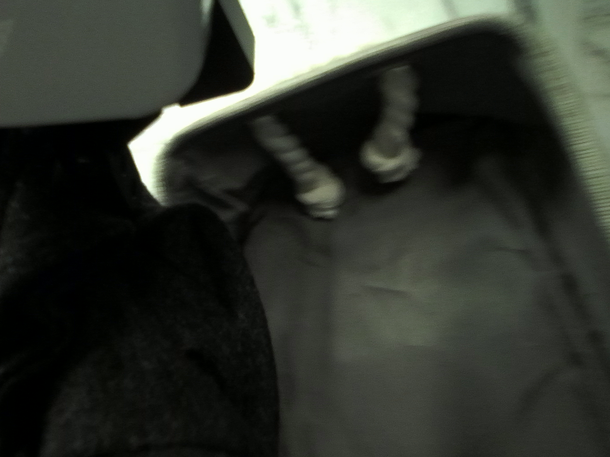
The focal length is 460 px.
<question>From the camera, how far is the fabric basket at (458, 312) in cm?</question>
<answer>29.5</answer>
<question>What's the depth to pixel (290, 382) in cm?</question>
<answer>31.8</answer>
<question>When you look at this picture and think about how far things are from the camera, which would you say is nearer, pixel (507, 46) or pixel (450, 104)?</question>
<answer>pixel (507, 46)</answer>
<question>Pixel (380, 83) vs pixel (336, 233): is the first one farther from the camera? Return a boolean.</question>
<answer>False</answer>
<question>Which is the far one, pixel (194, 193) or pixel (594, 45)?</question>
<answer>pixel (594, 45)</answer>
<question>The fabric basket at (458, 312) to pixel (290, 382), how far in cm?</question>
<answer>12.0</answer>
